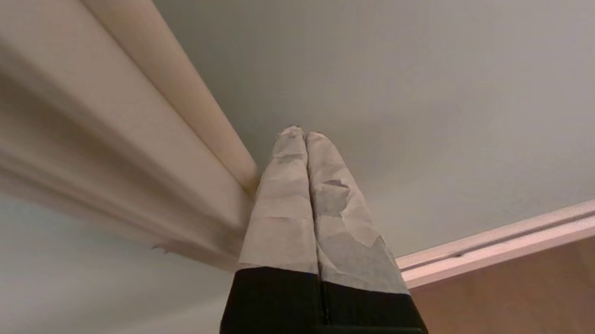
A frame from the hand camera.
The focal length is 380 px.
depth at point <433, 320> (centimeters) ... 79.1
depth at point <551, 298> (centimeters) ... 79.7
depth at point <441, 316> (centimeters) ... 79.4
depth at point <466, 301> (centimeters) ... 80.2
depth at point <470, 291> (centimeters) ... 80.9
depth at point <532, 273> (centimeters) ... 81.7
Euclidean point <470, 291>–point <466, 301> (centimeters) ... 2.2
